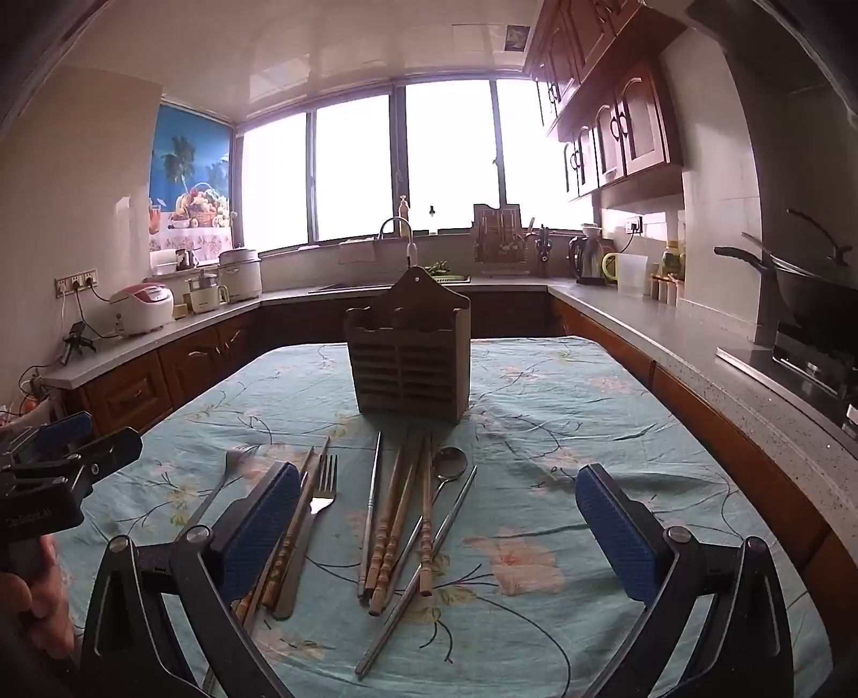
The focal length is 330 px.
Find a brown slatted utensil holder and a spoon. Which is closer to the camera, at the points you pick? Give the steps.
Brown slatted utensil holder: at (409, 342), depth ≈ 36.2 cm
Spoon: at (451, 461), depth ≈ 30.0 cm
Comparison: 30.0 < 36.2
Closer: spoon
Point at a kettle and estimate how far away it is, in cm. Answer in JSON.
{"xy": [585, 248], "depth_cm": 129.3}
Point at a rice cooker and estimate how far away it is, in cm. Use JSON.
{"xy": [239, 272], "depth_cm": 146.5}
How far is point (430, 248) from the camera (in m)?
1.83
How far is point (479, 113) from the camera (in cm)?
160.6
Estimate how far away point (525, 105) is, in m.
1.54
